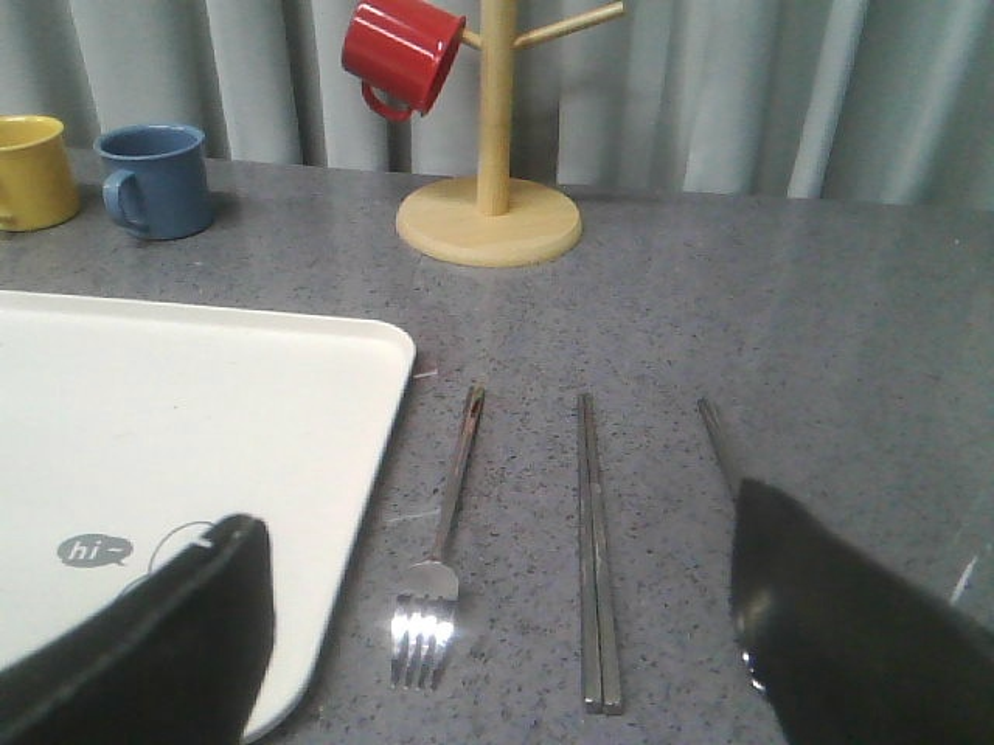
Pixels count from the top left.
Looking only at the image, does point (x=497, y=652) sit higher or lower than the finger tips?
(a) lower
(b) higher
a
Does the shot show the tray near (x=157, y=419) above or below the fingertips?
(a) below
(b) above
b
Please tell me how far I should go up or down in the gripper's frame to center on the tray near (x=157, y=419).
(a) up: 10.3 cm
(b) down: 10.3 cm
b
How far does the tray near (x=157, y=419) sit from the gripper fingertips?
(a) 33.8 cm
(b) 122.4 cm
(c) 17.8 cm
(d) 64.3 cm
a
